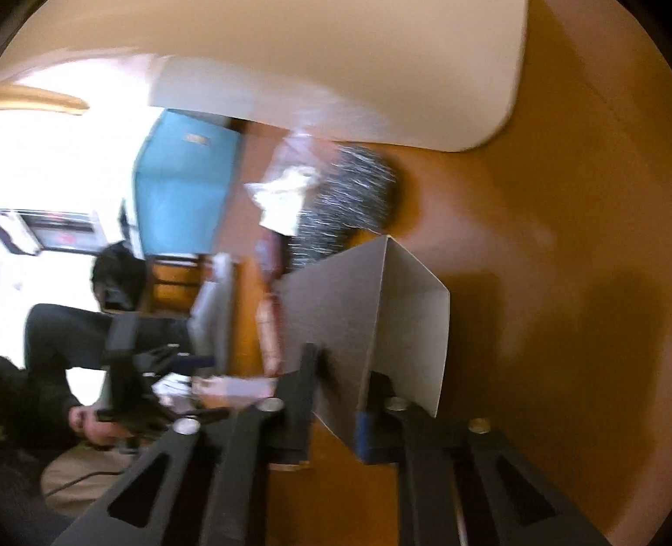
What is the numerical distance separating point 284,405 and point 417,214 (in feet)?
0.398

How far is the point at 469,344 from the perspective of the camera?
110 millimetres

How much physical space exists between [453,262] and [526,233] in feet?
0.135

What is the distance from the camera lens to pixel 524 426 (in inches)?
3.03

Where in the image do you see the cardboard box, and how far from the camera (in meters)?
[365, 308], 0.100 meters

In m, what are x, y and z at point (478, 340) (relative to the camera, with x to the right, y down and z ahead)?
(0.064, 0.030, 0.106)

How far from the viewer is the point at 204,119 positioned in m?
0.912

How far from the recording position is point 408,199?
0.154 metres

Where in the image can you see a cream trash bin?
(334, 51)

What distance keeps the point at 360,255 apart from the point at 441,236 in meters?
0.050

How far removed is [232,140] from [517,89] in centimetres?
110.0

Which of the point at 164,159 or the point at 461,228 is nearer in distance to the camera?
the point at 461,228

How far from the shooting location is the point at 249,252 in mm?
497

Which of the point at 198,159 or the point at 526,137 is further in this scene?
the point at 198,159

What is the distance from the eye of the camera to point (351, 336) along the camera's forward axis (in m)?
0.103

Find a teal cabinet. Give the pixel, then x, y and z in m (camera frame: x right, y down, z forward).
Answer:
(186,177), at (-0.508, -0.329, 0.772)

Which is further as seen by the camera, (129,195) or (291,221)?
(129,195)

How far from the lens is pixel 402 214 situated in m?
0.159

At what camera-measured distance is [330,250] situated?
221 millimetres

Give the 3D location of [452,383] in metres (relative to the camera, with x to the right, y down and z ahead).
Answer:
(0.057, 0.054, 0.114)
